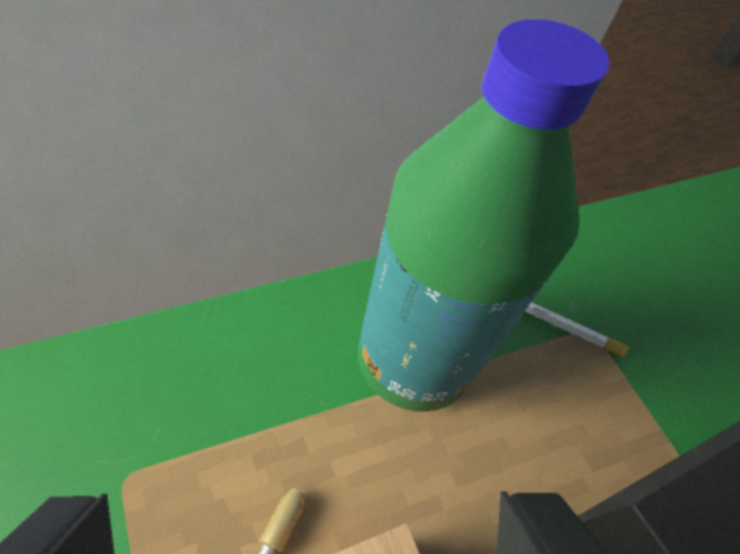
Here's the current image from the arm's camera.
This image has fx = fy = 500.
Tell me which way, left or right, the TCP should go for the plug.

Left.

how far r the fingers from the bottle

Approximately 105 millimeters.

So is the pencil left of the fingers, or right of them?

Right.

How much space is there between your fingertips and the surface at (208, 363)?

Approximately 171 millimeters.

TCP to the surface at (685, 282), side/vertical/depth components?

Right by 236 millimeters, up by 38 millimeters, forward by 224 millimeters.

